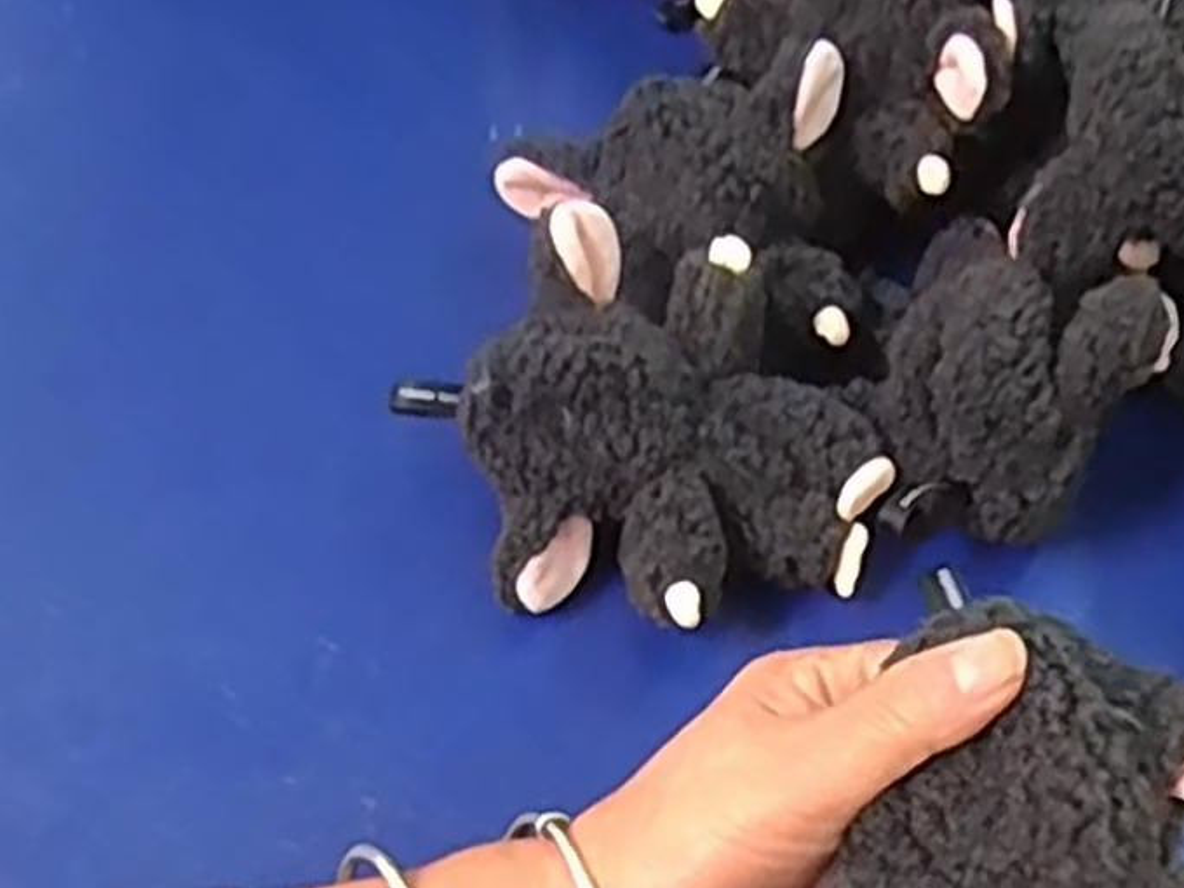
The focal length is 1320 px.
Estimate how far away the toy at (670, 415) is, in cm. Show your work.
Edges: (500, 593), (849, 398)
Actual span ≈ 12.7 cm
Apparent span = √((849 − 500)² + (593 − 398)²) = 400 px
Distance from the camera = focal length × actual span / apparent span = 1320 × 12.7 / 400 = 41.9 cm
